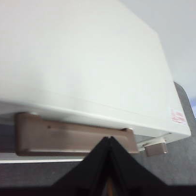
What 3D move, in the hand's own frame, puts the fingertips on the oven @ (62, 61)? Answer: Left 1.6 inches; up 1.4 inches; forward 3.2 inches.
